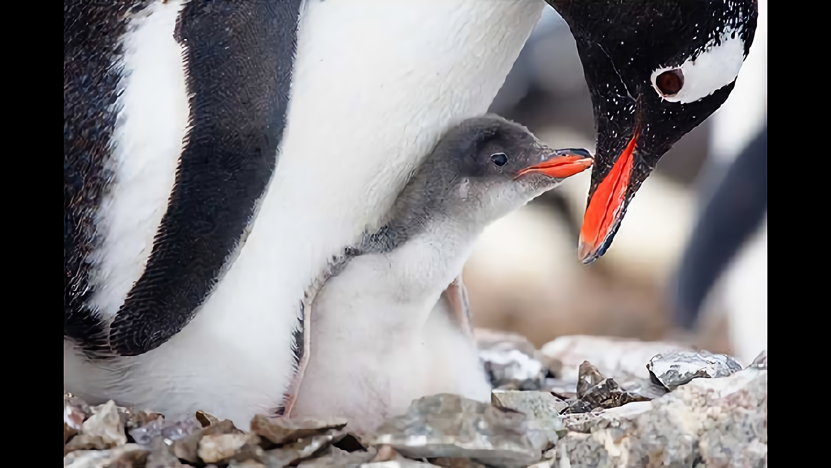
Can you estimate how wide the penguin chick @ (x=413, y=273) actually is? Roughly is fine. Tell me briefly. -> The penguin chick @ (x=413, y=273) measures 117 mm across.
Give the true size of the penguin chick @ (x=413, y=273) along its longest axis. Roughly is fine. Answer in a sentence. -> The maximum extent of the penguin chick @ (x=413, y=273) is roughly 207 mm.
How far from the camera would you say the grey stone @ (x=676, y=427) is? Roughly is fine. Answer in a sentence. -> The distance from the camera to the grey stone @ (x=676, y=427) comes out to 667 mm.
